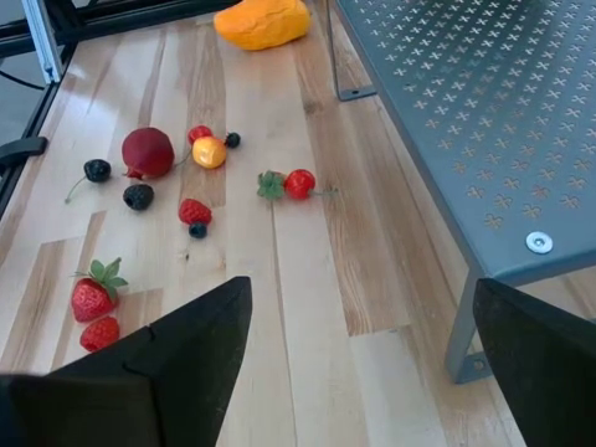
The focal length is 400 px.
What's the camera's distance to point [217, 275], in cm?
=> Its depth is about 32.5 centimeters.
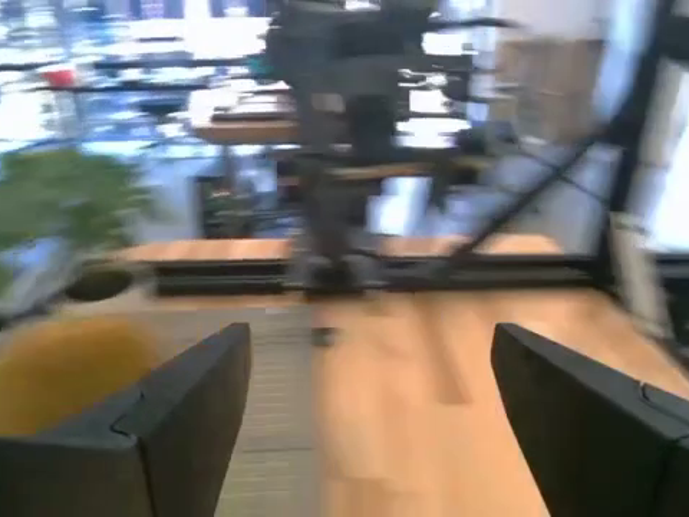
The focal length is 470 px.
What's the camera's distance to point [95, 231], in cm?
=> Its depth is about 42.1 centimeters.
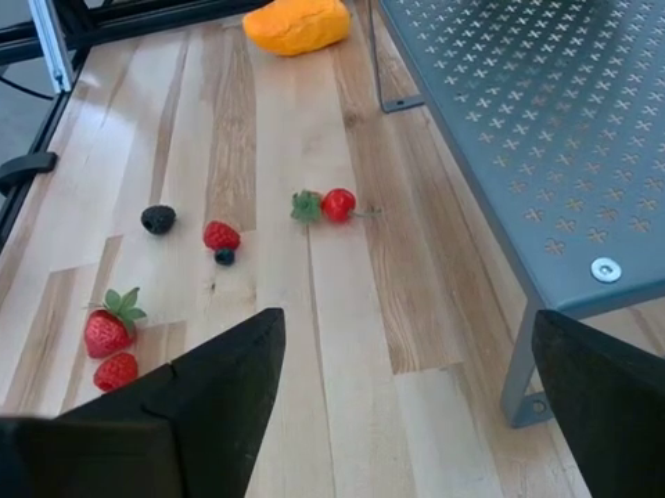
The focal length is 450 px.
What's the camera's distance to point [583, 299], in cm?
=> Its depth is about 13.7 centimeters.
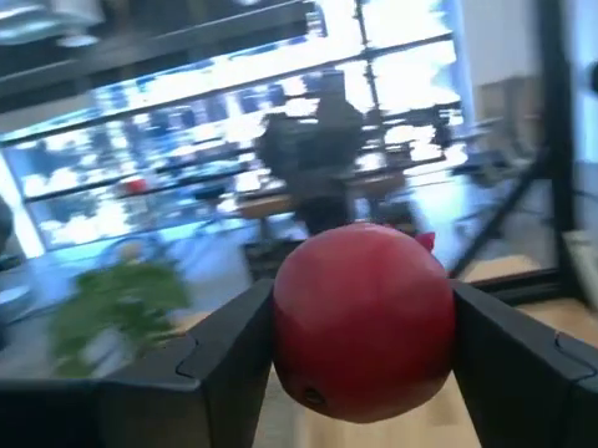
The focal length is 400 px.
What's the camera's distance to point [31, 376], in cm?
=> Its depth is about 270.3 centimeters.
